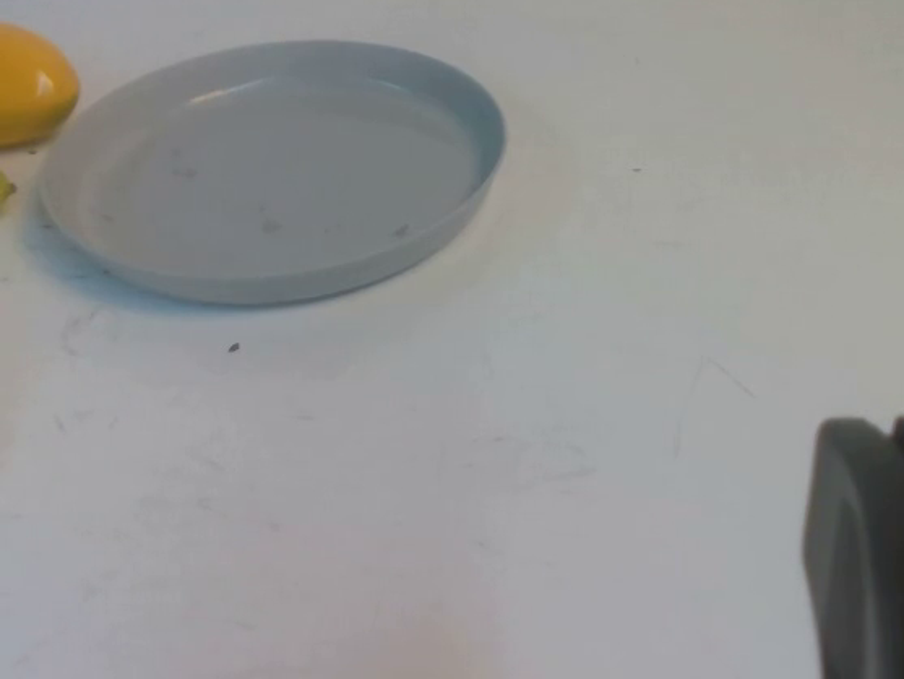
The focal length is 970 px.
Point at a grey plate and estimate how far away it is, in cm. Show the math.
Position in the image: (268, 171)
Endpoints: (42, 200), (503, 149)
Span in the image = √((503 − 42)² + (200 − 149)²) = 464 px
Actual span ≈ 18.9 cm
Depth = focal length × actual span / span in the image = 970 × 18.9 / 464 = 39.5 cm
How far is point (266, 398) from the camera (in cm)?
32.4
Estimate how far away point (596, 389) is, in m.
0.328
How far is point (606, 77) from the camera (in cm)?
50.2
